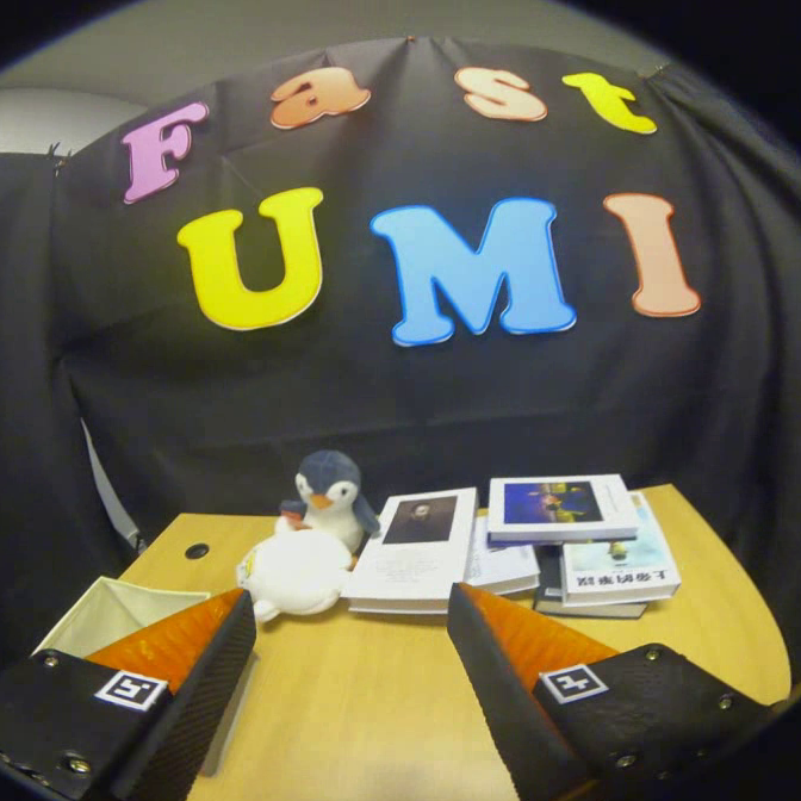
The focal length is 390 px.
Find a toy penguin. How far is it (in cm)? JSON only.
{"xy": [335, 511], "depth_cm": 61.4}
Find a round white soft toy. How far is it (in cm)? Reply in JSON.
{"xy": [293, 567], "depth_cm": 52.3}
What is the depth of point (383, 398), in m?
0.764
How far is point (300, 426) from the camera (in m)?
0.827
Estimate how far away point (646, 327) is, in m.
0.565
